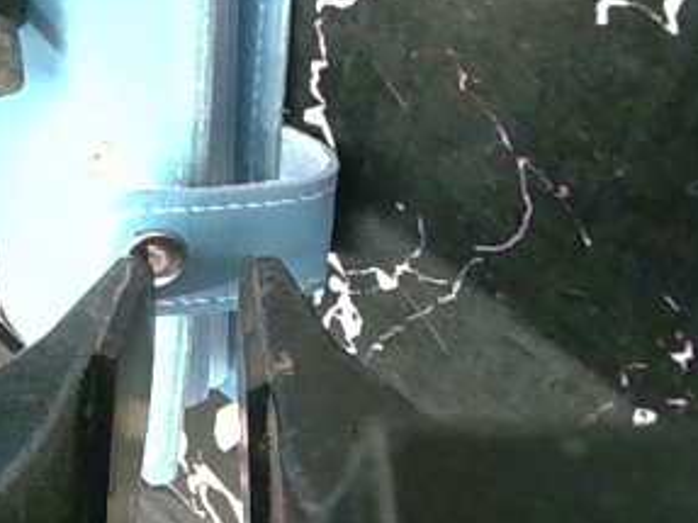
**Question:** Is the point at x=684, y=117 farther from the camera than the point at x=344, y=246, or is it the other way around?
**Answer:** The point at x=344, y=246 sits farther back.

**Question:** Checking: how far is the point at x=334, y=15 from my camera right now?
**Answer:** I'd say 16 centimetres.

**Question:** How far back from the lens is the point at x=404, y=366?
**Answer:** Close to 18 centimetres.

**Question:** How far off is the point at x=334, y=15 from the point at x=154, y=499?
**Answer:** Around 15 centimetres.

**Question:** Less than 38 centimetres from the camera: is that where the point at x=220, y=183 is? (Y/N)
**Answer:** Y

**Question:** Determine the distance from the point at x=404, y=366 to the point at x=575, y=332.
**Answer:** Around 4 centimetres.

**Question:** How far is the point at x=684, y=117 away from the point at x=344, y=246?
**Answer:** Straight line: 6 centimetres.

